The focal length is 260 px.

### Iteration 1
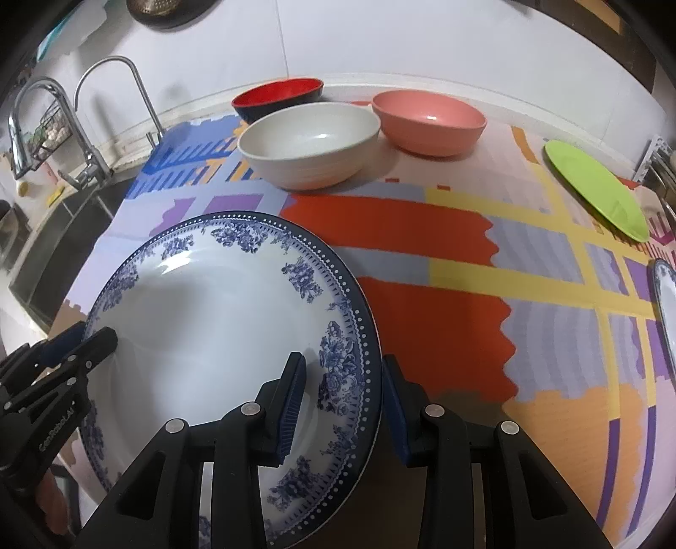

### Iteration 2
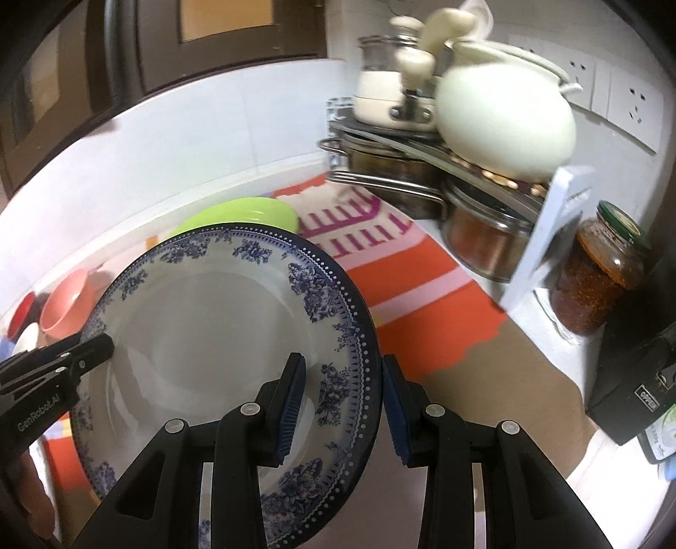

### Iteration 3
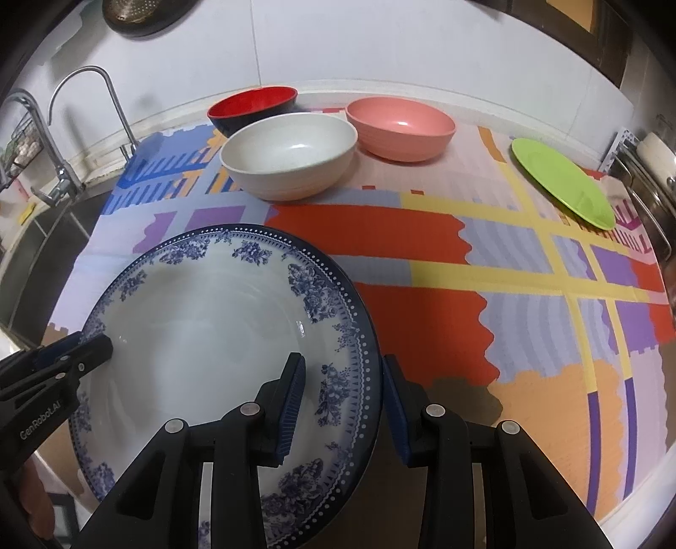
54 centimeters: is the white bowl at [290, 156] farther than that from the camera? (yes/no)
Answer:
no
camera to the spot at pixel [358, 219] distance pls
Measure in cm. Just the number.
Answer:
21.7
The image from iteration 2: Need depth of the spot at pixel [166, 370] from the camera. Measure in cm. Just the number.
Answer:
12.3
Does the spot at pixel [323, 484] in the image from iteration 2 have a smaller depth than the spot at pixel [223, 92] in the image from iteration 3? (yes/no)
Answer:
yes
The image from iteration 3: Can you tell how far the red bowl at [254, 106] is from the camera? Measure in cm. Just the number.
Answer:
28.9
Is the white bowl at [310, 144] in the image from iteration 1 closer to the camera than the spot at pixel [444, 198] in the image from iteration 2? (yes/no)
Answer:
yes
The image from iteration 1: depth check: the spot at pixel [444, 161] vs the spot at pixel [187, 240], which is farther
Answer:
spot at pixel [444, 161]
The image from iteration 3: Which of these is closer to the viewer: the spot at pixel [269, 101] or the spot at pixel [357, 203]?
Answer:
spot at pixel [357, 203]
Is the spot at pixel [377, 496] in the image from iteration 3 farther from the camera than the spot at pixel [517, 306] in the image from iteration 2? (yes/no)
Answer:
no
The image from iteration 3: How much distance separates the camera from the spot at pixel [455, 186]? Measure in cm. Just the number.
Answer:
24.7
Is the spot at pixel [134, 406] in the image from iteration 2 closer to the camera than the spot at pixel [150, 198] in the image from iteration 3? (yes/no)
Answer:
yes
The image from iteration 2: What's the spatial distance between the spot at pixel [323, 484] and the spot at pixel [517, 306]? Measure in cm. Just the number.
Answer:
27.5
